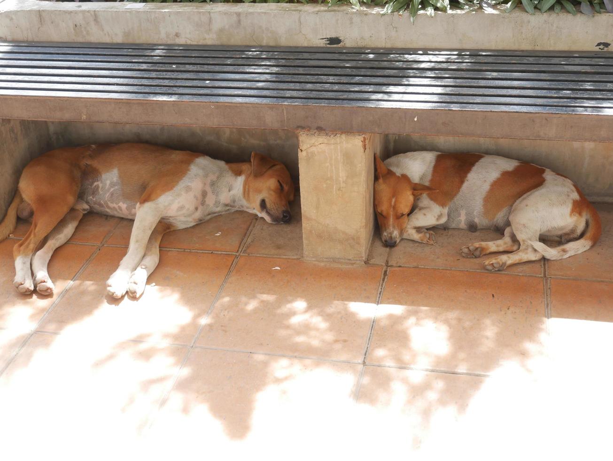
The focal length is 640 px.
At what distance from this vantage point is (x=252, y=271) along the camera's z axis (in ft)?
13.3

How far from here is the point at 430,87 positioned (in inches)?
135

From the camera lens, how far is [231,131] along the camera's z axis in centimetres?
484

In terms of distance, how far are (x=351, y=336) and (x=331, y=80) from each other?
1.42 meters

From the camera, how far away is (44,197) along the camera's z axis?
4.32 metres

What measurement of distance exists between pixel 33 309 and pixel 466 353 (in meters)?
2.50

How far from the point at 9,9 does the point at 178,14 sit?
1204 millimetres

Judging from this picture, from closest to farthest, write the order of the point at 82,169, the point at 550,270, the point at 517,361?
the point at 517,361 → the point at 550,270 → the point at 82,169

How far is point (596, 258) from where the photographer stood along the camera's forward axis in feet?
13.0

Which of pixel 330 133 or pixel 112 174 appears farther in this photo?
pixel 112 174

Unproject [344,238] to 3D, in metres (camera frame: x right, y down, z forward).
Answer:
(0.23, 0.05, 4.00)

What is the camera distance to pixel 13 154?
15.1ft

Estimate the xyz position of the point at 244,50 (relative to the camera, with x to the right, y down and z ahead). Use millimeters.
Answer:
(-394, -1137, 4070)

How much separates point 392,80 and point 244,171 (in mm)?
1430

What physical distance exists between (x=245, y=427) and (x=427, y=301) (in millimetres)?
1326

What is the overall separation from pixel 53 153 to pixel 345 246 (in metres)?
2.19

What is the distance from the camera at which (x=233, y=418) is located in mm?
3020

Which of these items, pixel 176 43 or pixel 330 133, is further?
pixel 176 43

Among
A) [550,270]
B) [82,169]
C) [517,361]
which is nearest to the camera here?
[517,361]

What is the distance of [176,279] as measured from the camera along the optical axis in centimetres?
404

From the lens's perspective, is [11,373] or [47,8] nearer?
[11,373]

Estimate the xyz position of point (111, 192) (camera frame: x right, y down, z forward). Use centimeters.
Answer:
(-139, -27, 459)

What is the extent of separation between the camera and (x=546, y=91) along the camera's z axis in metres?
3.33
